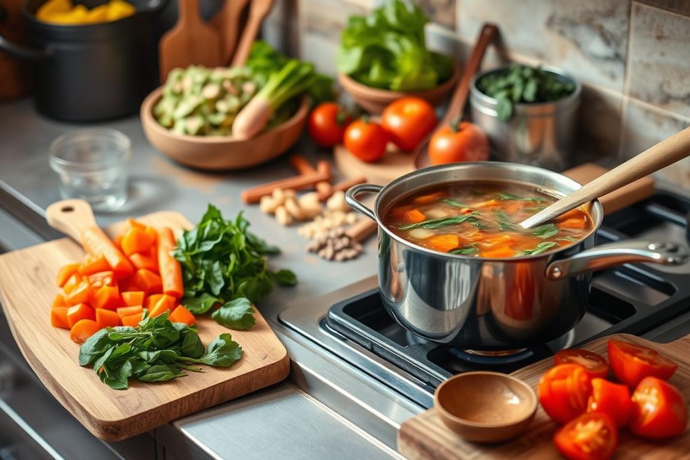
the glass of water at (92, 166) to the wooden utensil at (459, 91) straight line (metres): 0.50
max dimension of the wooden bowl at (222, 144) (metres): 0.20
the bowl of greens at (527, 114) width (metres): 0.15
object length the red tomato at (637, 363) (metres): 0.07
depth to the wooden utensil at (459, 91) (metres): 2.04
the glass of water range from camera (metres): 1.97
